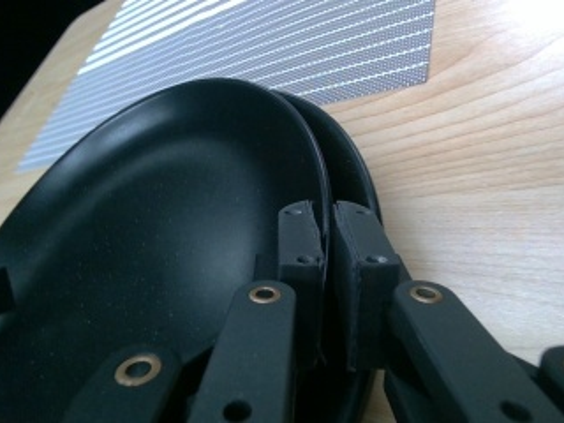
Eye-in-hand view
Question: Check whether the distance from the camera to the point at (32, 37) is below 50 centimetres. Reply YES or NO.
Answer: NO

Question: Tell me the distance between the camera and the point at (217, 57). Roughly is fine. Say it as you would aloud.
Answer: thirty-one centimetres

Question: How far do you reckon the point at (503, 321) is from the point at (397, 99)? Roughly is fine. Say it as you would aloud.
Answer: eleven centimetres

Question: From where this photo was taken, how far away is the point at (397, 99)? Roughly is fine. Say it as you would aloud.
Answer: nineteen centimetres

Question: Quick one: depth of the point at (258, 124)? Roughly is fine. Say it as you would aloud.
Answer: seventeen centimetres

